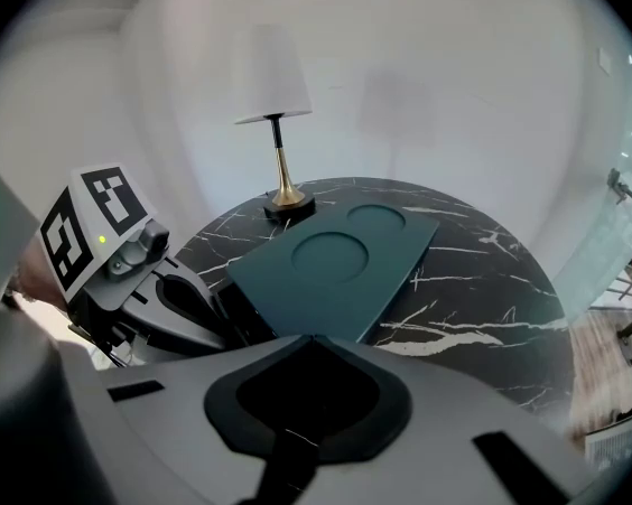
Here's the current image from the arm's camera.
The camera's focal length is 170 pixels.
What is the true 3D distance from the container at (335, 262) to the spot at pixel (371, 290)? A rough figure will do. 5 centimetres.
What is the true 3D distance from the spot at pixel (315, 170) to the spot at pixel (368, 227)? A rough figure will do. 47 centimetres.
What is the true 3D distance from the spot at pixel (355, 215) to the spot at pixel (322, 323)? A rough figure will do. 16 centimetres.
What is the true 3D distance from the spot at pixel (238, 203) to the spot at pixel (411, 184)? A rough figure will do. 78 centimetres.
